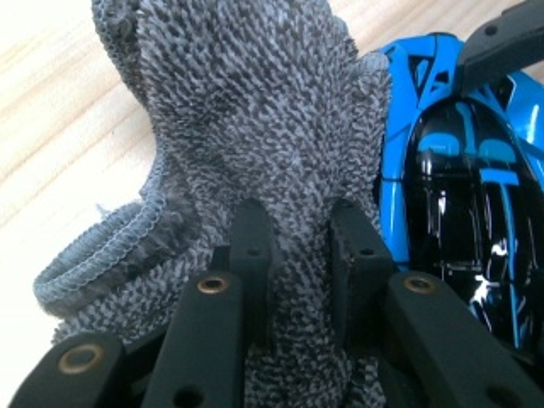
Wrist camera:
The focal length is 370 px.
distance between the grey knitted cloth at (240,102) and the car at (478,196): 7.3 cm.
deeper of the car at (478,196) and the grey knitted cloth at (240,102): The car.
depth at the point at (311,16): 8.1 cm.
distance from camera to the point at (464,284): 10.0 cm.
